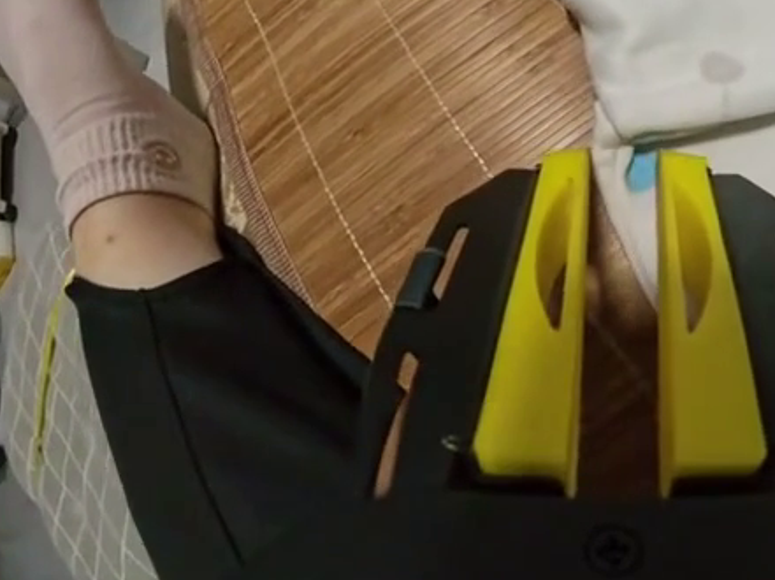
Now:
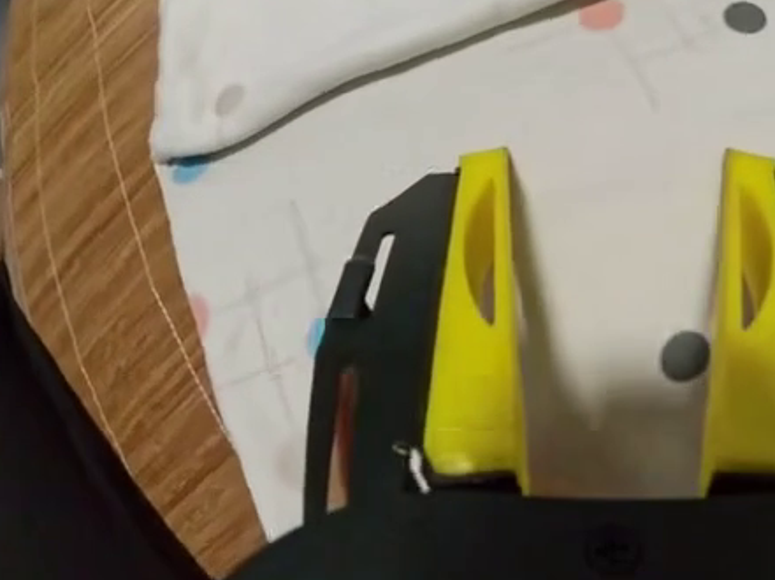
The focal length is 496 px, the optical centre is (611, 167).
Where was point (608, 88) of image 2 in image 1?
out of view
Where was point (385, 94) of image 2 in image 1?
out of view
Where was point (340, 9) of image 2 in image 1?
out of view
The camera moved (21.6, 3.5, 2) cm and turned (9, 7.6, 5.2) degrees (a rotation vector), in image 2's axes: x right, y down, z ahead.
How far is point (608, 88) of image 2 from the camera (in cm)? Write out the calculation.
Same point in image 1: out of view, so can't triangulate
Depth: about 23.8 cm
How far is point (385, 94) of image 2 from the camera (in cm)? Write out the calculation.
Same point in image 1: out of view, so can't triangulate
Depth: about 23.5 cm
